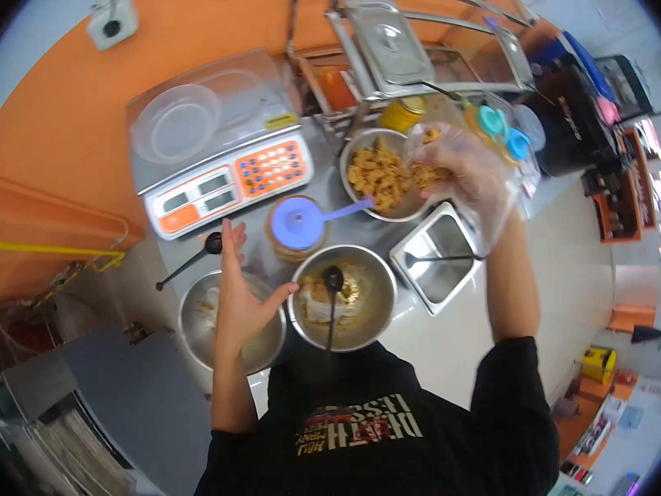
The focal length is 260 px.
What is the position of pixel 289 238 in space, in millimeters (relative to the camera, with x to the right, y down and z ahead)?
(-47, -11, 286)

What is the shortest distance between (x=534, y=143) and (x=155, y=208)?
3.123 ft

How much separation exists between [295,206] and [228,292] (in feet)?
0.441

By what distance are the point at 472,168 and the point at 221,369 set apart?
393mm

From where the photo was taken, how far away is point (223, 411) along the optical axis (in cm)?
29.5

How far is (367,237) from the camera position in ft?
1.907

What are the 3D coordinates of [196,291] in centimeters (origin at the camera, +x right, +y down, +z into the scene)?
(-24.8, 8.1, 42.1)

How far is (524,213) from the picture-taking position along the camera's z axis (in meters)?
0.675

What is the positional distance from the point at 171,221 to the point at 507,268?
21.33 inches

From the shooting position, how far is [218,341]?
29.8 cm

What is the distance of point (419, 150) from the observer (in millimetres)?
252

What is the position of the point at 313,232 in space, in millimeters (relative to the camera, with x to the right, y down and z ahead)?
(-20, -18, 294)

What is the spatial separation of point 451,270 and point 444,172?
13.31 inches

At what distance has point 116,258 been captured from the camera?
35.50 inches

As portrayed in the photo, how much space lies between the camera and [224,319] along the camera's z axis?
0.298 metres

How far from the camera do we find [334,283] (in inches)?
19.48

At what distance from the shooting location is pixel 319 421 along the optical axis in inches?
9.68
